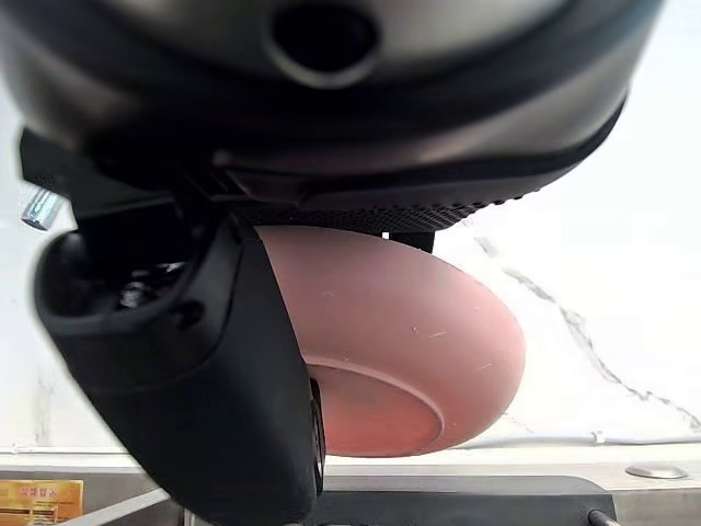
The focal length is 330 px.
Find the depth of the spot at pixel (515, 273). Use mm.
Approx. 371 mm.
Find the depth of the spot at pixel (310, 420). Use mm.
Approx. 81 mm.
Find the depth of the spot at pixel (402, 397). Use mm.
Approx. 119 mm.
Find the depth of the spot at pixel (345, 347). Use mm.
Approx. 91 mm.
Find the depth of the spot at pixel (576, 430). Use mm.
Approx. 323 mm.
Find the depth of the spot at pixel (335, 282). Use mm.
Approx. 88 mm.
